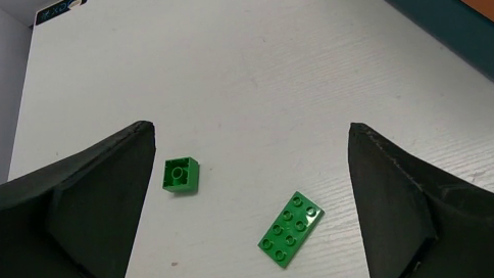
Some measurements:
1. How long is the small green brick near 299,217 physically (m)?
Maybe 0.063 m.
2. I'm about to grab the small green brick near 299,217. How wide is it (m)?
Looks like 0.032 m.
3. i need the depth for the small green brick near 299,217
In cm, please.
About 37.6 cm from the camera.
